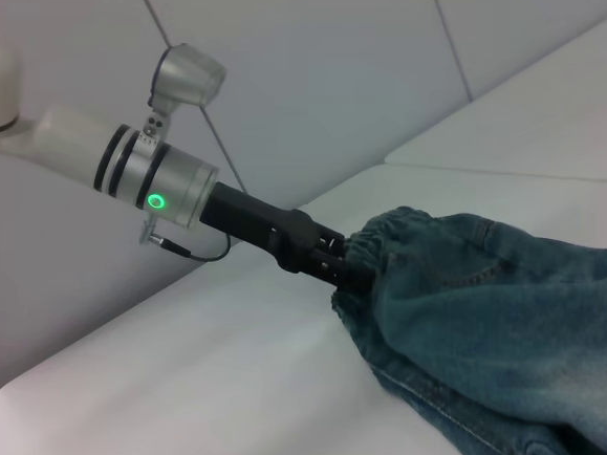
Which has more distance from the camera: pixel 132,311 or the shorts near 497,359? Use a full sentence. Given the shorts near 497,359 and pixel 132,311, the farther one from the lens is pixel 132,311.
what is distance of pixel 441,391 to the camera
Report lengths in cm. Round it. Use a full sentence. The distance from the camera to pixel 441,391 is 40cm.
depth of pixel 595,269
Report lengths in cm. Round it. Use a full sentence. The camera sees pixel 595,269 at a depth of 43cm.
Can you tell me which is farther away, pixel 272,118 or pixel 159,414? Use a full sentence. Of pixel 272,118 and pixel 159,414, the one with the larger depth is pixel 272,118.
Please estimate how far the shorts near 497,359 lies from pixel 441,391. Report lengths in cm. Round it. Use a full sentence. The shorts near 497,359 and pixel 441,391 sit about 4cm from each other.
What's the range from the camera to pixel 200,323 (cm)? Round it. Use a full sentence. Along the camera's viewing axis, pixel 200,323 is 68cm out.
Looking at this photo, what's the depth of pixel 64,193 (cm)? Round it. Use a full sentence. Pixel 64,193 sits 77cm from the camera.
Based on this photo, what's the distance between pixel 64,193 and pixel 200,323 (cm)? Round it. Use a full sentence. The distance of pixel 64,193 from pixel 200,323 is about 25cm.
